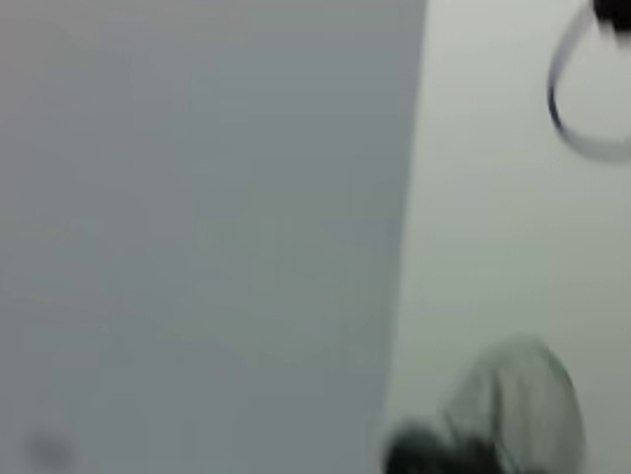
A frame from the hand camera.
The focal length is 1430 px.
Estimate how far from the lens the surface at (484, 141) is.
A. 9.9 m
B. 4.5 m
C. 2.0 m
C. 2.0 m
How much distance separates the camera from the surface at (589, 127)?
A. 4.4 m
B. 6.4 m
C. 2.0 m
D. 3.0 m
C. 2.0 m
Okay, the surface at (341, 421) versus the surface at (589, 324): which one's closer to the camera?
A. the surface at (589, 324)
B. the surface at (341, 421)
B. the surface at (341, 421)
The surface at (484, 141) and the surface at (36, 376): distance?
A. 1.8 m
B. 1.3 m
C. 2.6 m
B. 1.3 m
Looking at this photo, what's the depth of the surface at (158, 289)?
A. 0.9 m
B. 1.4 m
A. 0.9 m
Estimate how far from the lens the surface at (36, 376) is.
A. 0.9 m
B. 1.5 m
A. 0.9 m
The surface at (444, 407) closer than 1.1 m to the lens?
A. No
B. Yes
A. No
